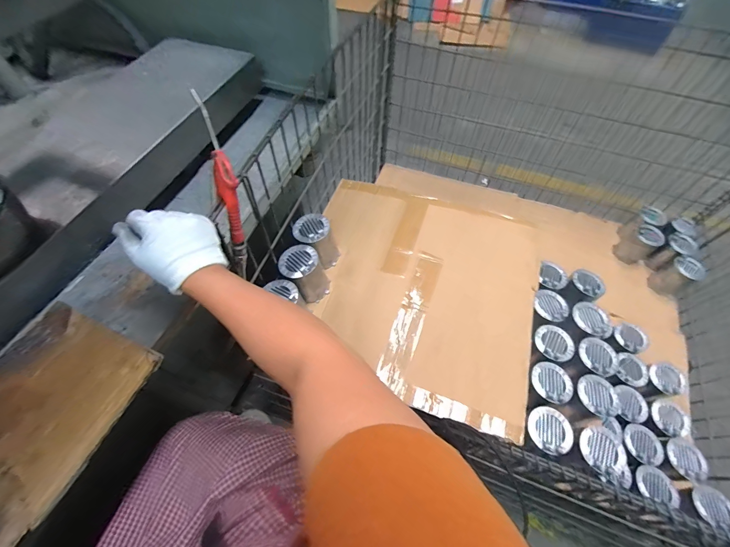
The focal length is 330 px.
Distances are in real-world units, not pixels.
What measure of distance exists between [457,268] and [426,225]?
151 millimetres

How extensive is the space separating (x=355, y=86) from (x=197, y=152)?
442mm

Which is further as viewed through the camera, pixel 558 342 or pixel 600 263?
pixel 600 263

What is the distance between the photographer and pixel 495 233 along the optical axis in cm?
88.8

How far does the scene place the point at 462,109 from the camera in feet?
3.711

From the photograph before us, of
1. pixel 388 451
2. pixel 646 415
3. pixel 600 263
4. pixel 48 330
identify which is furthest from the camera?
pixel 600 263

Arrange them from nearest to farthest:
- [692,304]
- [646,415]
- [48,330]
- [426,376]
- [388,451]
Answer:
[388,451]
[48,330]
[426,376]
[646,415]
[692,304]

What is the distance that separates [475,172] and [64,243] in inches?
48.81

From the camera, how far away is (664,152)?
1013 millimetres

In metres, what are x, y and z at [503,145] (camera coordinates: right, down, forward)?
(0.496, -0.461, 1.179)

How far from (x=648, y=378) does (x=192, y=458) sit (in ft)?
3.518

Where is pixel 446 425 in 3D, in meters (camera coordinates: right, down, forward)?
(0.170, 0.316, 0.684)

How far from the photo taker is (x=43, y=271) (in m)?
0.487

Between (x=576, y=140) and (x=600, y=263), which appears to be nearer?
(x=576, y=140)

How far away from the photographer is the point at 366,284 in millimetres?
773

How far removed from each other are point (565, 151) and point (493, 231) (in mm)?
502

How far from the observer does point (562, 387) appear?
28.00 inches

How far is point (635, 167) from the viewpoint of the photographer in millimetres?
1067

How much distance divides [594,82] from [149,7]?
1192 mm

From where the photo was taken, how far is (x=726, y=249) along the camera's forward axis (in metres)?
0.987

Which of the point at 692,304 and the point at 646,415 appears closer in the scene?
the point at 646,415

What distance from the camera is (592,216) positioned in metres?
1.226

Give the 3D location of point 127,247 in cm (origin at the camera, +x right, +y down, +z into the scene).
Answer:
(-28.7, -3.2, 39.6)
